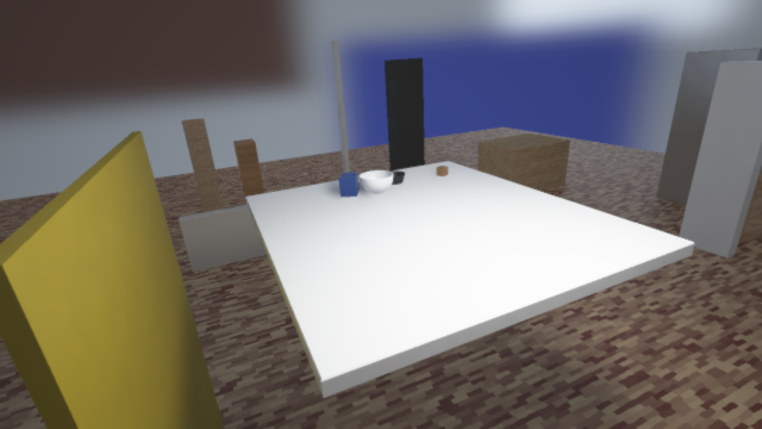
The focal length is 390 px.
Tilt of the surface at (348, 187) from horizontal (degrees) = 90 degrees
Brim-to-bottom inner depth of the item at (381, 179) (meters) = 0.049 m
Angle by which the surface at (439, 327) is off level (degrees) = 0 degrees
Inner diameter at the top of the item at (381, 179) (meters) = 0.095 m
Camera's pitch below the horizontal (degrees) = 21 degrees
